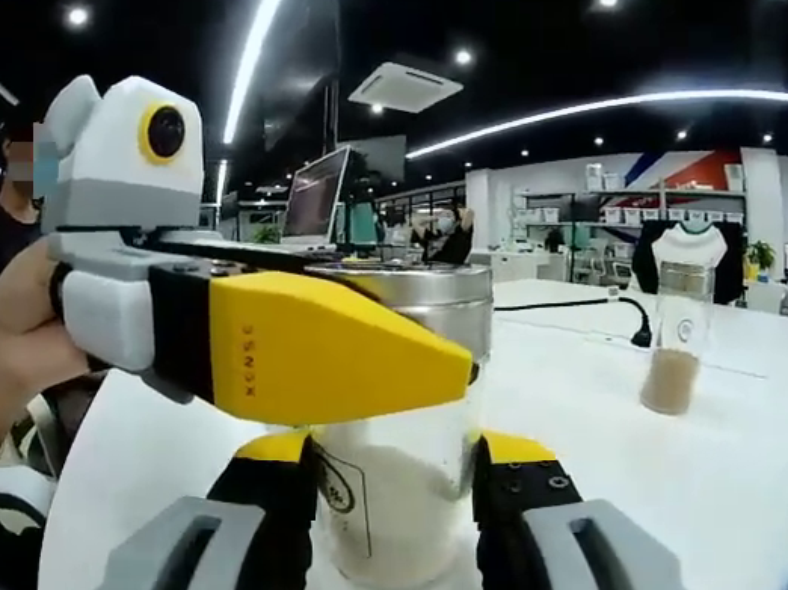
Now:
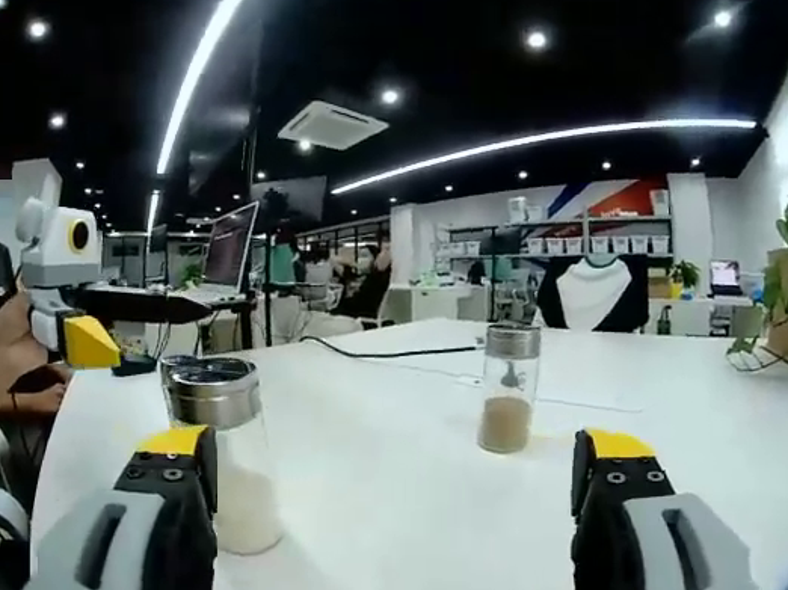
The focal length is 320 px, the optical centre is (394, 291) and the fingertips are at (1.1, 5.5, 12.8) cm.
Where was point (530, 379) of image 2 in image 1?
[695, 330]
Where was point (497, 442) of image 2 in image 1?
[665, 402]
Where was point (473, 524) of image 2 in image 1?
[673, 498]
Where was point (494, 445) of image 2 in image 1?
[662, 405]
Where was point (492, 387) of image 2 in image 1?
[660, 337]
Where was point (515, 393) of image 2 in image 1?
[681, 345]
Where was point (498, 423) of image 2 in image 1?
[669, 379]
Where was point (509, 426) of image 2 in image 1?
[679, 383]
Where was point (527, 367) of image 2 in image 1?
[696, 313]
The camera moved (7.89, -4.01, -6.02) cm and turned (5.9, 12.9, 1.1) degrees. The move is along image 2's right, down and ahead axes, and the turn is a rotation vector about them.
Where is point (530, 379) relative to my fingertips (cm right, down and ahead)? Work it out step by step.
In image 1: (695, 330)
Lens distortion: too large to triangulate
Depth by eye ≈ 26.9 cm
Right of the camera ≈ 12.6 cm
Down from the camera ≈ 8.2 cm
Offset = (right, down, depth) - fingertips = (12.6, 8.2, 26.9) - (1.1, 5.5, 12.8) = (11.5, 2.7, 14.1) cm
Would the fingertips close on that exact spot? no
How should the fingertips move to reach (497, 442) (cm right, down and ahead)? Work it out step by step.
In image 1: (665, 402)
Lens distortion: too large to triangulate
Depth by eye ≈ 27.3 cm
Right of the camera ≈ 9.9 cm
Down from the camera ≈ 14.7 cm
Offset = (right, down, depth) - fingertips = (9.9, 14.7, 27.3) - (1.1, 5.5, 12.8) = (8.8, 9.2, 14.5) cm
Would the fingertips close on that exact spot? no
